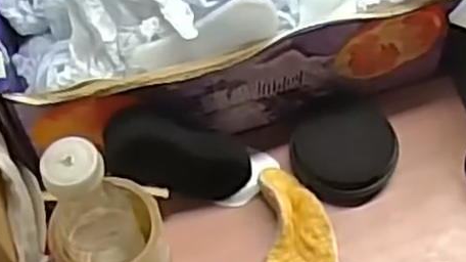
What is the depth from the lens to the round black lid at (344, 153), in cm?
70.2
